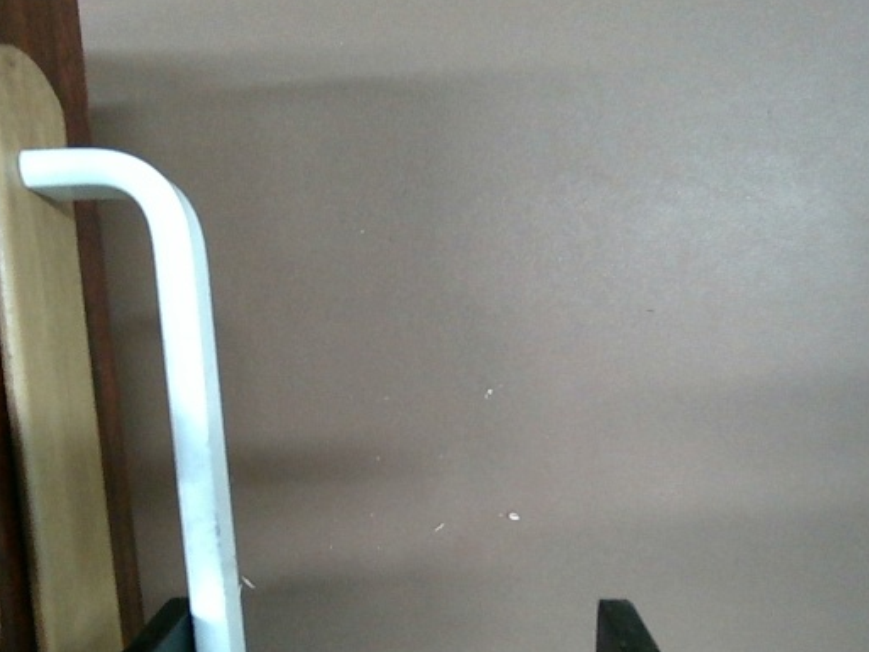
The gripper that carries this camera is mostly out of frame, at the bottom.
**Question:** Determine the vertical component, in the gripper camera image, of the handle's offset from the gripper's pointing line. Report lengths in metres.
**Answer:** up by 0.110 m

**Question:** How far do I shift left or right to line up with the handle (metres)?
**Answer:** left by 0.069 m

